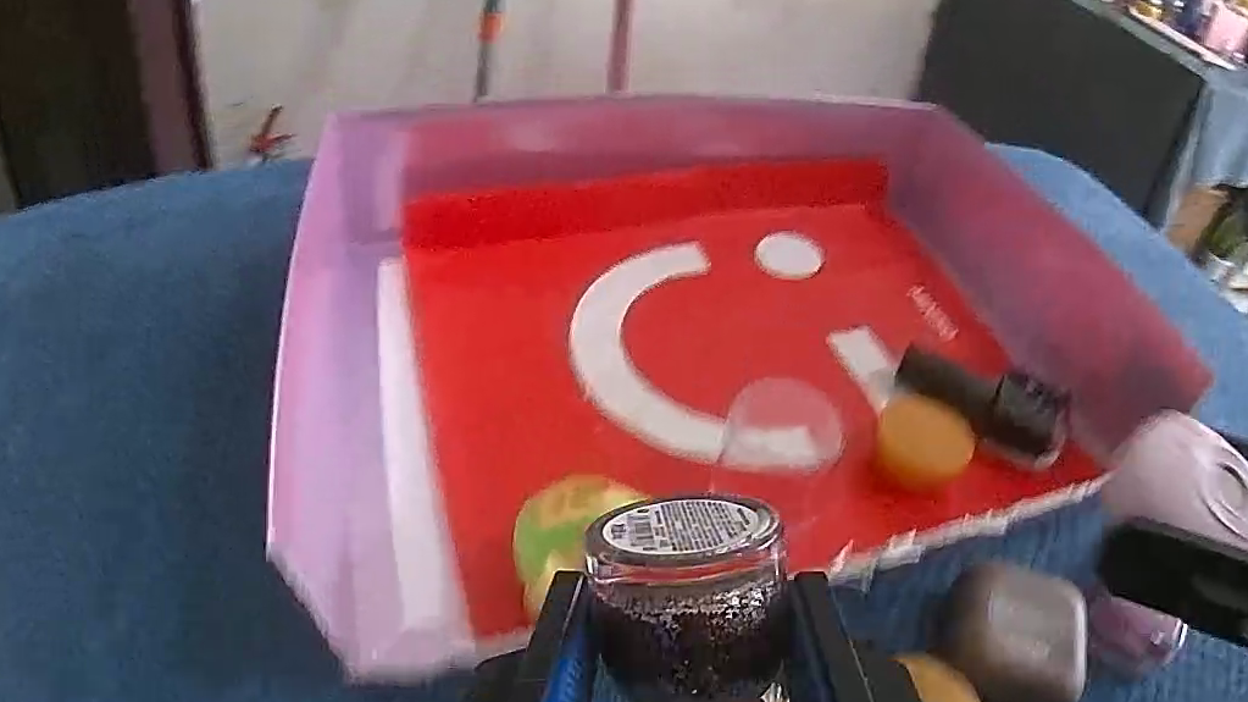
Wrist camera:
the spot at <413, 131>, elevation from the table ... 0.056 m
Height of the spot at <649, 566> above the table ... 0.106 m
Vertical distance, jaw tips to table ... 0.082 m
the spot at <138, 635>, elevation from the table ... 0.000 m
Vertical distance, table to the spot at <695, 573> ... 0.106 m
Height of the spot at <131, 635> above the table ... 0.000 m
